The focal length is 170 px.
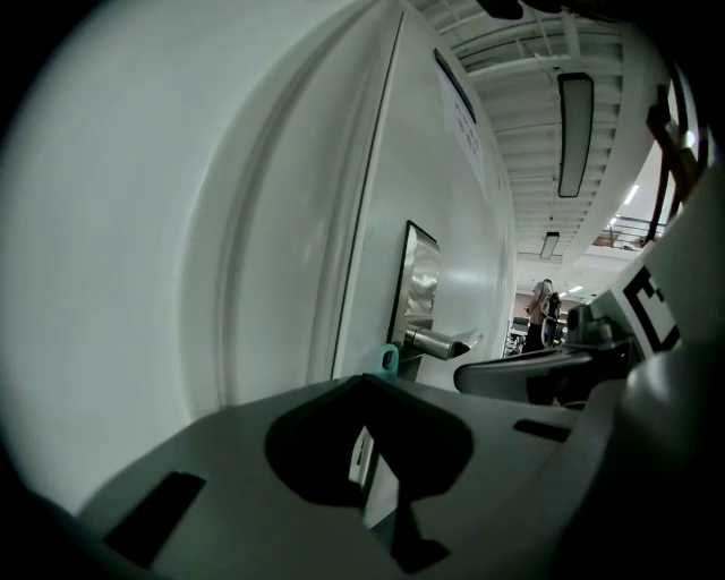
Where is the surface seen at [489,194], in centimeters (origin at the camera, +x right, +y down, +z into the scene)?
(46.5, -35.2, 49.2)

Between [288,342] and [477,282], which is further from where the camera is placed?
[477,282]

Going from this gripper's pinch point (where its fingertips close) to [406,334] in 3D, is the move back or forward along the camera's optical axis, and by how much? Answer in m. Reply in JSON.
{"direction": "forward", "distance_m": 0.070}

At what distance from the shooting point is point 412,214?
182 millimetres

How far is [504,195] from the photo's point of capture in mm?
867

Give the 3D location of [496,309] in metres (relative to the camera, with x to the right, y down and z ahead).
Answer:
(0.703, 0.103, 0.761)

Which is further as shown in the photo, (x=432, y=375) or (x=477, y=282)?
(x=477, y=282)

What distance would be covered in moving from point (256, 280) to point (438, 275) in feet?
0.764

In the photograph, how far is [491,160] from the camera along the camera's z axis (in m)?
0.554

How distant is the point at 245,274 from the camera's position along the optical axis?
0.245ft

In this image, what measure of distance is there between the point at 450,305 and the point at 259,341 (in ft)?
0.958

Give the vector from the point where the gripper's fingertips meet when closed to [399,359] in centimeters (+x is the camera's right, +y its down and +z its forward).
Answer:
(3.0, 1.8, 5.7)

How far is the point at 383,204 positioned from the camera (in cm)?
15.1

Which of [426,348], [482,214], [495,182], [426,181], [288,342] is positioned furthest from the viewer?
[495,182]

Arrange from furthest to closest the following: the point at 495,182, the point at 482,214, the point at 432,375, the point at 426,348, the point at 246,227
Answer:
1. the point at 495,182
2. the point at 482,214
3. the point at 432,375
4. the point at 426,348
5. the point at 246,227

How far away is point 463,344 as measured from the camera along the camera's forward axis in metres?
0.152

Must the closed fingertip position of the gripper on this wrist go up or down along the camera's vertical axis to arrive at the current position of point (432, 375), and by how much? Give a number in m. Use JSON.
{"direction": "down", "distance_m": 0.080}

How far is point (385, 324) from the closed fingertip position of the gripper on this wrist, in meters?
0.068

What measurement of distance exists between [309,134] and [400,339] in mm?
193

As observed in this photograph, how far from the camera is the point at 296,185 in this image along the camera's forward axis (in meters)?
0.088

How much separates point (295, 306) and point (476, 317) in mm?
511

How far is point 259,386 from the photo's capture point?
0.286 feet

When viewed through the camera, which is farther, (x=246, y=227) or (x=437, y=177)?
(x=437, y=177)

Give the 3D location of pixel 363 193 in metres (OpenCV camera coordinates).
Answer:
(0.000, -0.083, 0.134)

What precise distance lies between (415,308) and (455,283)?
0.153m

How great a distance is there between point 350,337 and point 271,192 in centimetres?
12.1

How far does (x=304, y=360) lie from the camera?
114 millimetres
